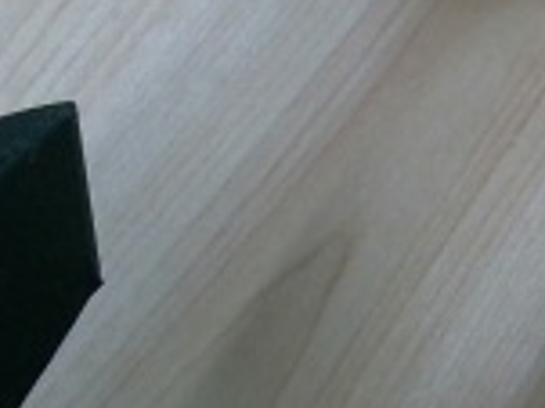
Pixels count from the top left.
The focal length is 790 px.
How far off is the surface at [138, 290] from the surface at [525, 337]? Use cm. around 6.3 cm
How far off is the surface at [301, 287] from the surface at [189, 48]? Use cm. around 4.7 cm
How far off is the surface at [290, 34] from the surface at [496, 398]? Use cm. around 7.2 cm
Less than 6 cm between the lens and the surface at [525, 337]? nope
Could you estimate how far the surface at [290, 34] is from the camera? Use cm. around 14.1 cm
Please tell me the depth of the surface at [366, 106] as seen from the camera. Use cm. around 13.6 cm
camera to the surface at [189, 48] distance pls
Use cm. around 14.2 cm
